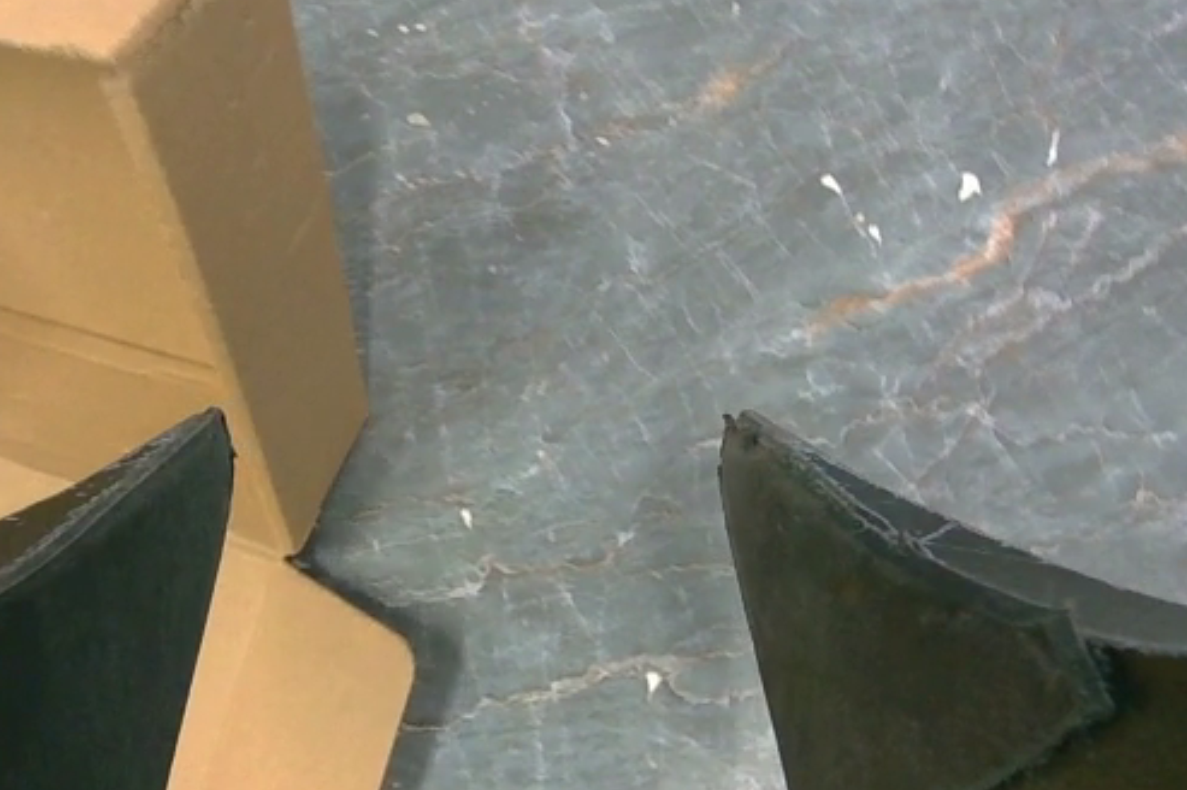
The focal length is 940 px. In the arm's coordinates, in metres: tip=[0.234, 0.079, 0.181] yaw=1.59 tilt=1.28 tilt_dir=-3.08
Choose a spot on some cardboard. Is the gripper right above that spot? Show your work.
Cardboard: at (27, 220)
Spot straight below the gripper: (562, 579)
Offset right in the image ~ -0.163 m
Offset up in the image ~ 0.107 m
Image right, in the arm's axes = (cos(yaw), sin(yaw)) = (cos(1.59), sin(1.59)) = (-0.019, 1.000)
Image up, in the arm's axes = (-sin(yaw), cos(yaw)) = (-1.000, -0.019)
Move = offset right * image right + offset up * image up = -0.163 * (-0.019, 1.000) + 0.107 * (-1.000, -0.019) = (-0.104, -0.165) m
Target = tip + move = (0.234, 0.079) + (-0.104, -0.165) = (0.130, -0.086) m
Distance to move = sqrt((-0.104)**2 + (-0.165)**2) = 0.195 m
Lined up (within 0.02 m)? 0.195 >= 0.02, so no
